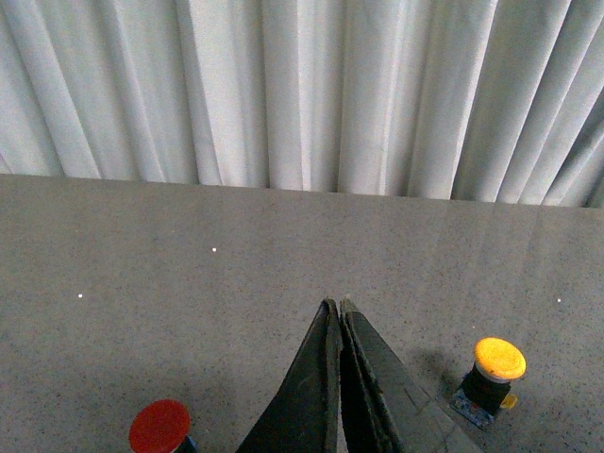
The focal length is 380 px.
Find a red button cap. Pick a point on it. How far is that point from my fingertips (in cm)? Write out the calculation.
Where the fingertips would meet: at (334, 311), depth: about 10.2 cm
Red button cap: at (158, 426), depth: about 23.1 cm
Forward = object depth - fingertip depth = 23.1 - 10.2 = 12.9 cm
Right of the fingertips: about -9.8 cm
Down from the fingertips: about 9.9 cm
Straight-line distance = sqrt(forward^2 + right^2 + down^2) = sqrt(12.9^2 + (-9.8)^2 + 9.9^2) = 19.0 cm
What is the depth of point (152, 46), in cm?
59.4
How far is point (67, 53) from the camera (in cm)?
60.0
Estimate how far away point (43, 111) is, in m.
0.65
